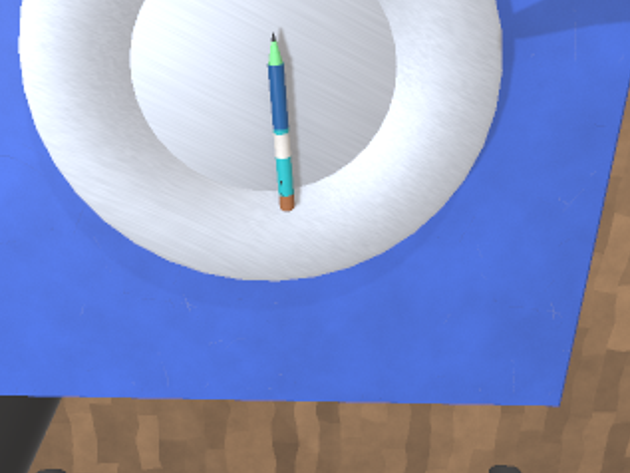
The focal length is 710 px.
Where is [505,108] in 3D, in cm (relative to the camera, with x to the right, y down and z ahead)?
(9.4, -6.3, 34.2)

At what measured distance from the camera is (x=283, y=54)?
12.77 inches

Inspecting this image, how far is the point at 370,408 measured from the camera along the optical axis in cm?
158.2

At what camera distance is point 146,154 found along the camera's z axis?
34.7 centimetres

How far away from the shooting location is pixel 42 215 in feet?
1.223

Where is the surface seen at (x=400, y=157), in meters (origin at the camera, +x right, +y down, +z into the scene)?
(0.042, -0.039, 0.345)

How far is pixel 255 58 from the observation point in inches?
12.81

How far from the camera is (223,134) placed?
34.5 cm

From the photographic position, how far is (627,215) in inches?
52.78

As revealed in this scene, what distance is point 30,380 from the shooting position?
429mm

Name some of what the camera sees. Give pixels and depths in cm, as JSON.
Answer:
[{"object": "pen", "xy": [281, 128], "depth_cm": 33.2}, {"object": "plate", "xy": [199, 22], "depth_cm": 31.7}]
